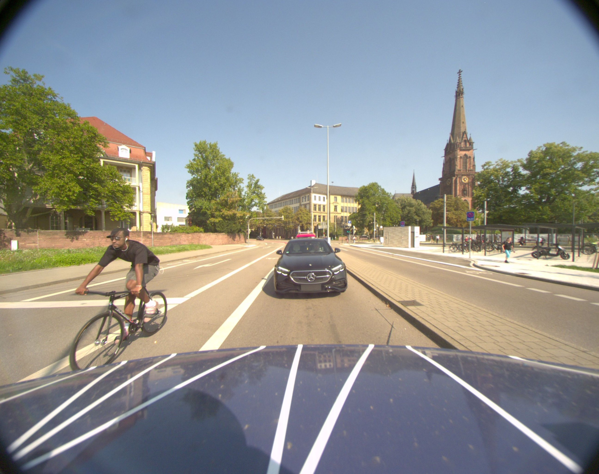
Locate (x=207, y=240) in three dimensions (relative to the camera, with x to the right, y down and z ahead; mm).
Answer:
(-16304, 154, 36714)

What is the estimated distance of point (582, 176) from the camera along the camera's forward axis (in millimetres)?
37686

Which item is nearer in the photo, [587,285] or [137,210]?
[587,285]

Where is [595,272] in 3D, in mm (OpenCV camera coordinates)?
(13537, 1528, 9668)

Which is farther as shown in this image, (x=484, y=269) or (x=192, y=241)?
(x=192, y=241)

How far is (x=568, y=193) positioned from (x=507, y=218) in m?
9.91

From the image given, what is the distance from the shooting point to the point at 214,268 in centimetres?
1157

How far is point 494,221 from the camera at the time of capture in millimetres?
51320

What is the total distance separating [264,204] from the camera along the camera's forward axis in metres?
44.7

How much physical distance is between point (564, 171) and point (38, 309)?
74294 millimetres

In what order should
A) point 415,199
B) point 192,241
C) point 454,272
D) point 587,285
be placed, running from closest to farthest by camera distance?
point 587,285 → point 454,272 → point 192,241 → point 415,199

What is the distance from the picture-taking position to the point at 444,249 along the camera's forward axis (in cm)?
2406

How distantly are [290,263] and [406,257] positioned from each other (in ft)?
45.2

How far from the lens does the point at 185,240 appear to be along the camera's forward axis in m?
33.5

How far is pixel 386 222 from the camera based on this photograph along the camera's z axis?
70.5 m

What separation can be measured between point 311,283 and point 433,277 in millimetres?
5844

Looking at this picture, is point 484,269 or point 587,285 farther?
point 484,269

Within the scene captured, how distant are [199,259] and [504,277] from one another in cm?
1839

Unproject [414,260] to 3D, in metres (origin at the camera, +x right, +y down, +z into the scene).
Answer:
(7.85, 1.43, 14.51)

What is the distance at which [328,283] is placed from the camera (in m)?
5.15

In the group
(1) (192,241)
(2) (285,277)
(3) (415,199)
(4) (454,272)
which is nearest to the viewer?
(2) (285,277)

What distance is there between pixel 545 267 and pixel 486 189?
169ft

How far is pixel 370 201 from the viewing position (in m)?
74.9
